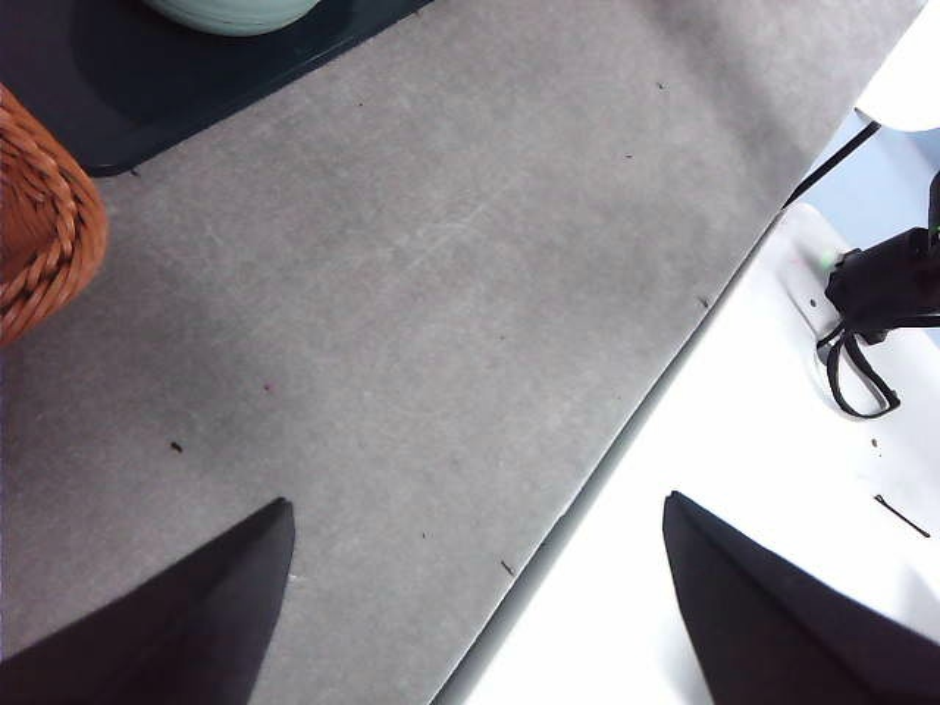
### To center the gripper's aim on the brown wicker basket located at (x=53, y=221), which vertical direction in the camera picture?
Up

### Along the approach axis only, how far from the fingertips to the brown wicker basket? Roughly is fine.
12 centimetres

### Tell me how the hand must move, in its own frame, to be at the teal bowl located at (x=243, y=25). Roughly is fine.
Left: 11 centimetres, up: 10 centimetres, forward: 24 centimetres

